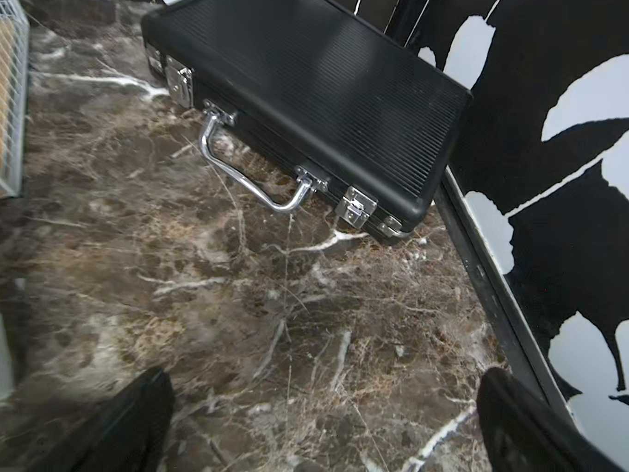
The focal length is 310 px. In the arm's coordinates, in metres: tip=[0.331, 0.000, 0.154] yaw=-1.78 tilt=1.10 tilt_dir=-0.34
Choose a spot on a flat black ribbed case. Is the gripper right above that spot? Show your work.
Flat black ribbed case: pixel (314, 74)
Where the gripper would land: (267, 413)
Error right in the picture ≈ 0.010 m
Error up in the picture ≈ 0.257 m
Picture right, in the arm's axes = (cos(yaw), sin(yaw)) = (cos(-1.78), sin(-1.78)) = (-0.208, -0.978)
Picture up, in the arm's axes = (-sin(yaw), cos(yaw)) = (0.978, -0.208)
Move = error right × picture right + error up × picture up = 0.010 × (-0.208, -0.978) + 0.257 × (0.978, -0.208) = (0.249, -0.063) m
Goal = tip + move = (0.331, 0.000) + (0.249, -0.063) = (0.580, -0.063) m
Length of the move = √(0.249² + (-0.063)²) = 0.257 m
Lined up (within 0.02 m)? 0.257 ≥ 0.02, so no
